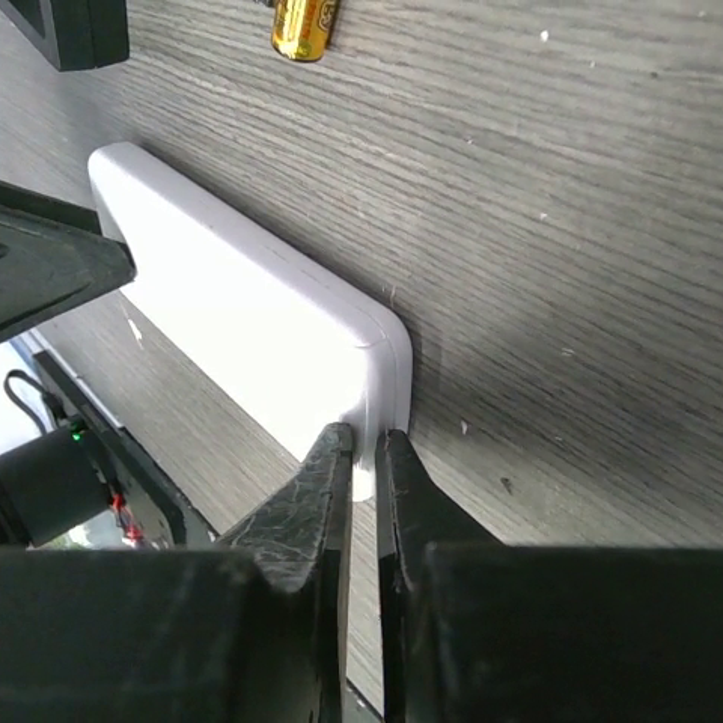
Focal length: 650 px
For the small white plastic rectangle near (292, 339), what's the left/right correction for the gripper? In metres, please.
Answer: left 0.017m
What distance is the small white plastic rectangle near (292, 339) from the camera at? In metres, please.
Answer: 0.151m
